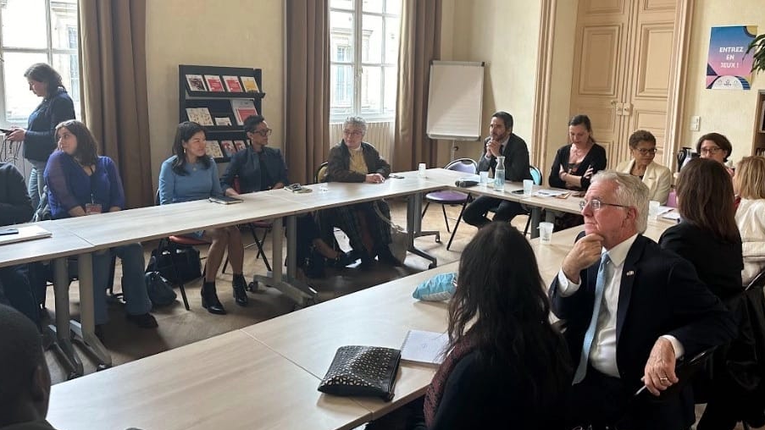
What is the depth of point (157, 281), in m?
4.50
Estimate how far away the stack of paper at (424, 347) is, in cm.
222.5
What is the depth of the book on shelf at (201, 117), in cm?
603.5
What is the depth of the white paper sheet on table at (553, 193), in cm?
500.2
